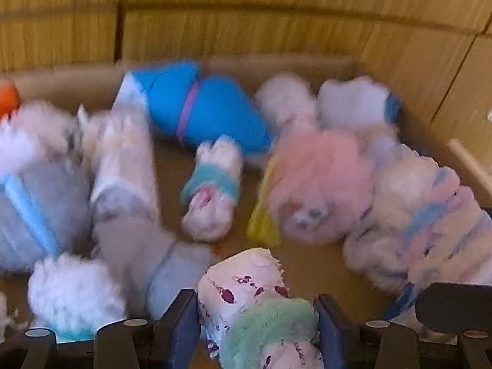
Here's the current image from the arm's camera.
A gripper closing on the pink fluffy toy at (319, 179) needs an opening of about 6 cm.
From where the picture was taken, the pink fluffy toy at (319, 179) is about 23 cm away.
